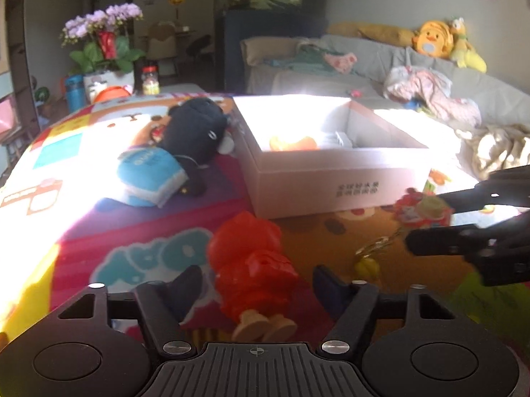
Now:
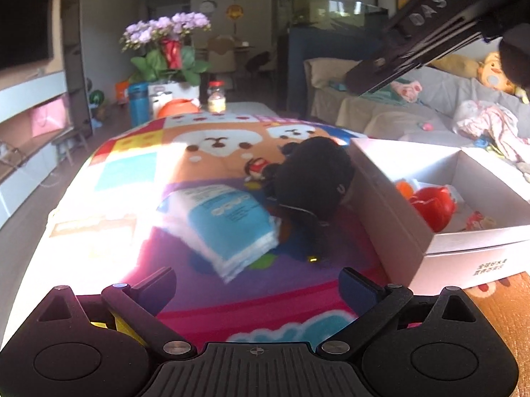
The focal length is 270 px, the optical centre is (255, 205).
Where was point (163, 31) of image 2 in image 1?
[99, 24]
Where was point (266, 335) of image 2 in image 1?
[139, 247]
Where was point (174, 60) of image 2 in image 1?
[109, 51]
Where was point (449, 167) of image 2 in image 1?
[342, 117]
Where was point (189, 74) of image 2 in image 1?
[123, 62]
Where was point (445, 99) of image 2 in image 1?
[379, 68]
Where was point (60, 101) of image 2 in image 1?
[7, 102]
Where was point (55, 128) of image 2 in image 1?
[4, 130]
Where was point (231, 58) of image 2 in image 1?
[172, 44]
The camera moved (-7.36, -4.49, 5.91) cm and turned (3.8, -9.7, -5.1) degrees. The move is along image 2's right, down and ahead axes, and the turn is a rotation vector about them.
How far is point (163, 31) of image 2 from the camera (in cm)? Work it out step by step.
Match in image 1: (99, 24)
Lens distortion: too large to triangulate
Depth by eye: about 89.4 cm
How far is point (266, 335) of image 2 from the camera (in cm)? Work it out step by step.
Match in image 1: (139, 247)
Lens distortion: too large to triangulate
Depth by eye: about 16.9 cm
